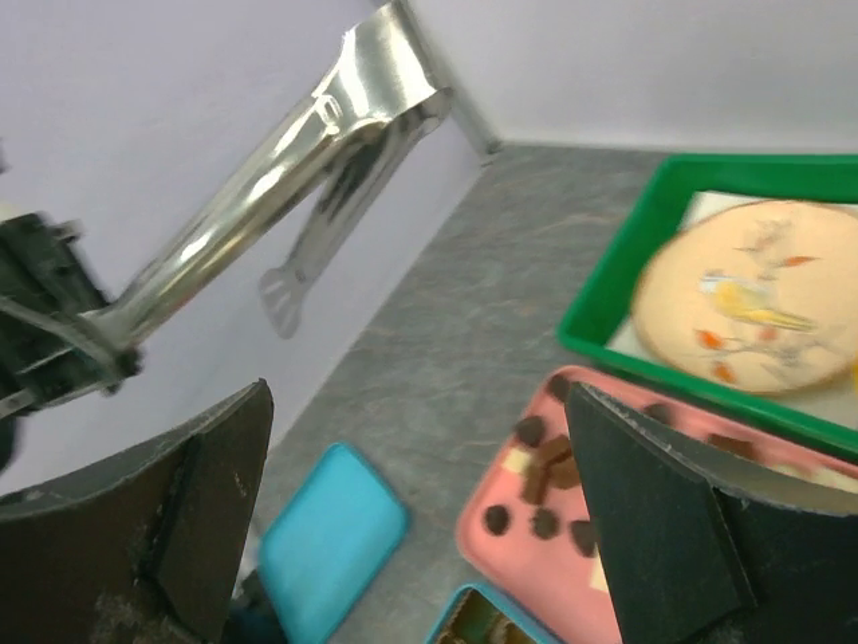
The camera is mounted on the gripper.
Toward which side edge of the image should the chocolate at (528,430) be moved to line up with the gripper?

left

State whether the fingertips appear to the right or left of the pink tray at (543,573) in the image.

left

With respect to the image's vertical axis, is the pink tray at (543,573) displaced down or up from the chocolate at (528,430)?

down

